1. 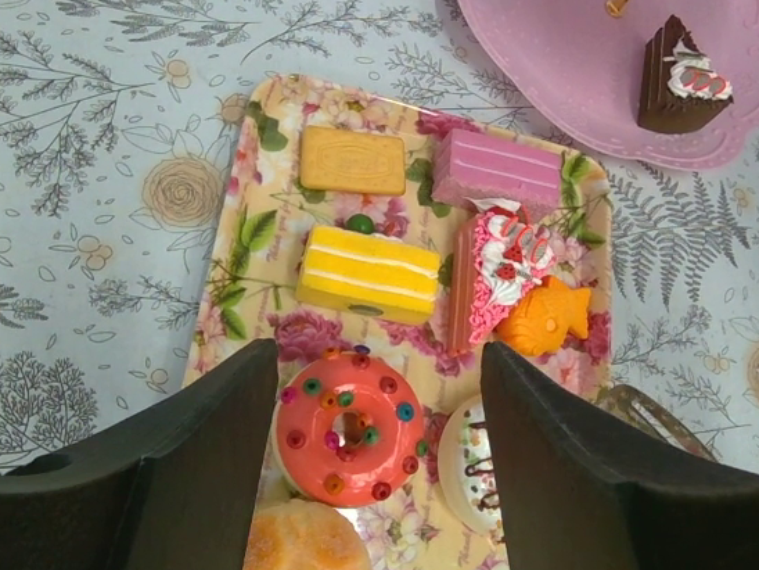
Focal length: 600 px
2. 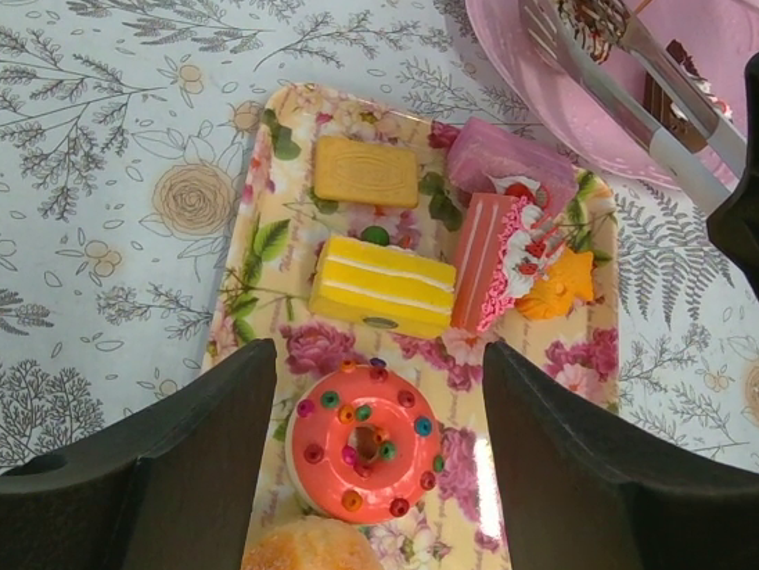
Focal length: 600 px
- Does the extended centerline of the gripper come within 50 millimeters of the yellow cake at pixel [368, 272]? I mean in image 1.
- nope
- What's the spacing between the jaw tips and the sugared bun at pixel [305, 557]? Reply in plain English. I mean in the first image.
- Straight-line range from the fingertips to the sugared bun at pixel [305, 557]: 127 millimeters.
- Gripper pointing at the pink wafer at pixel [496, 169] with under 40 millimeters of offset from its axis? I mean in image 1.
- nope
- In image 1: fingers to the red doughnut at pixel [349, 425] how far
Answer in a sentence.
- The gap from the gripper tips to the red doughnut at pixel [349, 425] is around 122 millimeters.
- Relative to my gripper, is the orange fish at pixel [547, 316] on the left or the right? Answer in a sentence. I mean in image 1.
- In the photo, the orange fish at pixel [547, 316] is found to the right of the gripper.
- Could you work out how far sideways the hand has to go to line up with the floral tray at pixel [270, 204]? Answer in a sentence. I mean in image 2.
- The horizontal offset in the image from the tool tip to the floral tray at pixel [270, 204] is 58 millimeters left.
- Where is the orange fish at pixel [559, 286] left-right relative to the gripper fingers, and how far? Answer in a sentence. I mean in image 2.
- Measured left/right from the fingertips, the orange fish at pixel [559, 286] sits 94 millimeters right.
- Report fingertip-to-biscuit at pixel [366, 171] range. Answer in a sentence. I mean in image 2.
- The biscuit at pixel [366, 171] lies roughly 181 millimeters from the fingertips.
